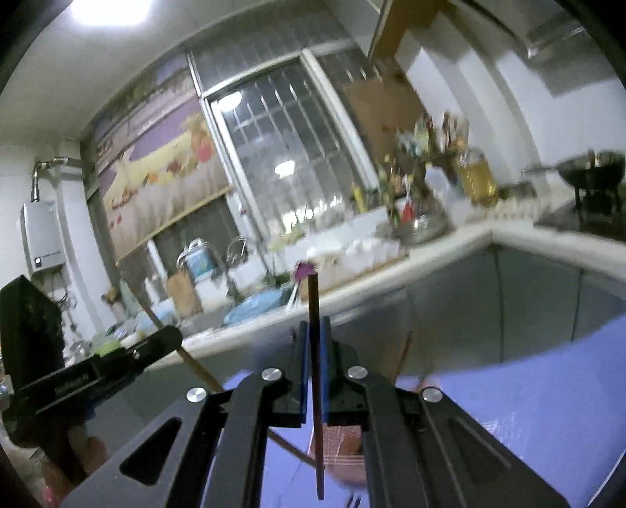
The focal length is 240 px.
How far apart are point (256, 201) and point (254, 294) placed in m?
0.563

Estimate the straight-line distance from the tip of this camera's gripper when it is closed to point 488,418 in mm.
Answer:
338

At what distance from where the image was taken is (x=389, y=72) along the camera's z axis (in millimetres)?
1080

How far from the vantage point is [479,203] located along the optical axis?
78.6 cm

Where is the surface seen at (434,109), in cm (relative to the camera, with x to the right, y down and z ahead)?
(63.4, -84.3, 96.6)

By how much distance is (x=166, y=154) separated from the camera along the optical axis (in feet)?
3.842

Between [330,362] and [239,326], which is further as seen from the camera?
[239,326]

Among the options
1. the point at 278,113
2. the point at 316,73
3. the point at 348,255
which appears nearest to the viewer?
the point at 348,255

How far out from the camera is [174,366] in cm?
78.3

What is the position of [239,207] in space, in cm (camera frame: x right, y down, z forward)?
(-42.1, -33.2, 126.1)

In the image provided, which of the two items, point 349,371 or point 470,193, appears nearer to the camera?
point 349,371

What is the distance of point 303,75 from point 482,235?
1442 mm

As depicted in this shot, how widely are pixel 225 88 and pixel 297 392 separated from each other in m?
1.680

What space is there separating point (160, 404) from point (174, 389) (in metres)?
0.164

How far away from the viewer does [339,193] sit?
136.5 centimetres

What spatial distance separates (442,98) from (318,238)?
3.237ft

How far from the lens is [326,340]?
0.102 m

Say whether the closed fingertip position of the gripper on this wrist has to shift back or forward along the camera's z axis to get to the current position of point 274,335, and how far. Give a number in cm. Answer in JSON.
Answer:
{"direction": "forward", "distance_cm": 60.9}

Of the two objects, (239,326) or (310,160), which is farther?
(310,160)

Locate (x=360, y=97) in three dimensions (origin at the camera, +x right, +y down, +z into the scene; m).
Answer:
(0.262, -0.980, 1.124)

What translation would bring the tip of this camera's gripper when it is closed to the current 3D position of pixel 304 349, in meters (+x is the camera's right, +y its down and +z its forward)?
(-0.006, -0.002, -0.032)

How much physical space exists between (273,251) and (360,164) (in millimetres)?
656

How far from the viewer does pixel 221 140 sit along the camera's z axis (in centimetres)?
121.1

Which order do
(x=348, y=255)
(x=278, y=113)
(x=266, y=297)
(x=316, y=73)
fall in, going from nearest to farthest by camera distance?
1. (x=348, y=255)
2. (x=266, y=297)
3. (x=316, y=73)
4. (x=278, y=113)

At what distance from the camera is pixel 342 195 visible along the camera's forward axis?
1.310 m

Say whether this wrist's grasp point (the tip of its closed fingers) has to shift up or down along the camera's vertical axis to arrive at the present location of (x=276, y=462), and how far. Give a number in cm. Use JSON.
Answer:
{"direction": "down", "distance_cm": 30.6}

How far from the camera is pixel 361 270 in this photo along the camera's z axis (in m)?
0.785
